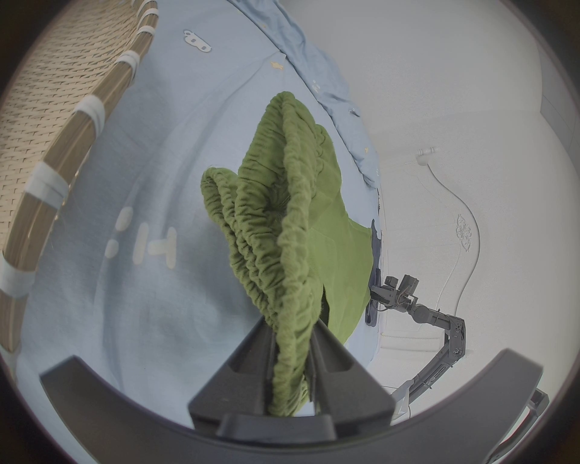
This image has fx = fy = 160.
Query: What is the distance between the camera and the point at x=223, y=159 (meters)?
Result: Close to 0.135m.
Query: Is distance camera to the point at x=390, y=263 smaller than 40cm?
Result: Nope
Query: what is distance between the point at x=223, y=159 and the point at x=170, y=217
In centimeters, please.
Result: The distance is about 7.4cm.
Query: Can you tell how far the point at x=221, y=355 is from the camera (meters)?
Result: Depth: 0.108m.
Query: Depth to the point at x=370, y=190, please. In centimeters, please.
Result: I'd estimate 85.5cm.
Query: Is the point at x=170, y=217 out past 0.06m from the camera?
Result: Yep
